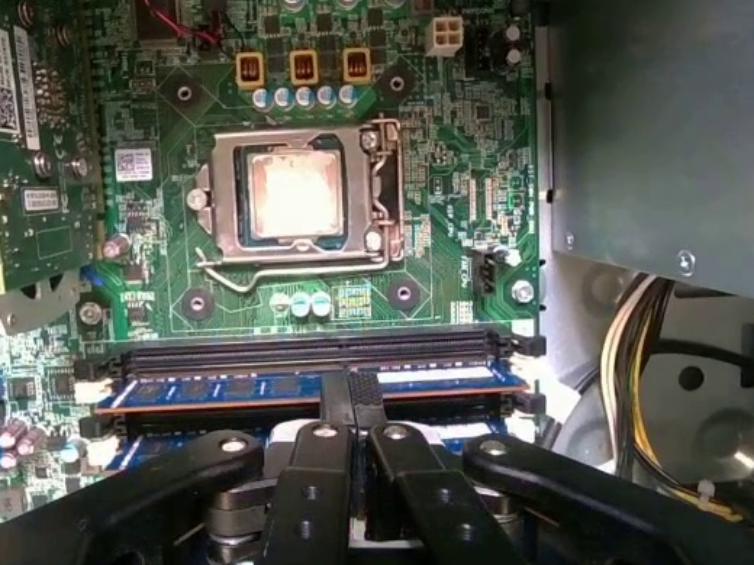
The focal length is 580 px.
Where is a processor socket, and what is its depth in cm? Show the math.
Pixel: (309, 200)
Edge pixels: (198, 216), (402, 194)
Size in pixels = √((402 - 198)² + (216 - 194)²) = 205 px
True size ≈ 7.3 cm
Distance from the camera = focal length · true size / size in pixels = 580 · 7.3 / 205 = 20.7 cm
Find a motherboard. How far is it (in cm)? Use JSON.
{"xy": [229, 113], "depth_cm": 20.2}
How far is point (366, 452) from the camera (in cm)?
12.6
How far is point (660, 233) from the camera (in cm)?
15.2
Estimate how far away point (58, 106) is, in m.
0.169
